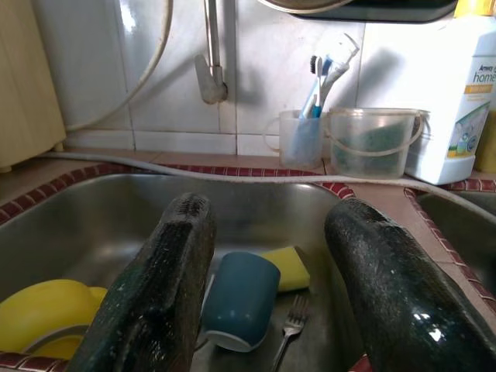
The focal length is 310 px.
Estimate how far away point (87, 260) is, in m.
0.48
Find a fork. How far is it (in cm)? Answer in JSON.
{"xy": [291, 329], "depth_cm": 38.6}
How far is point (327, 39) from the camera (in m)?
0.46
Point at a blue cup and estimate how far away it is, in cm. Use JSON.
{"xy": [238, 301], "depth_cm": 34.8}
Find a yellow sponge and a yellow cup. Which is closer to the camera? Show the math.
Yellow sponge: pixel (286, 266), depth ~ 45.6 cm
Yellow cup: pixel (43, 314), depth ~ 29.9 cm
Depths: 29.9 < 45.6
Answer: yellow cup
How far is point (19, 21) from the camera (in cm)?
44.5
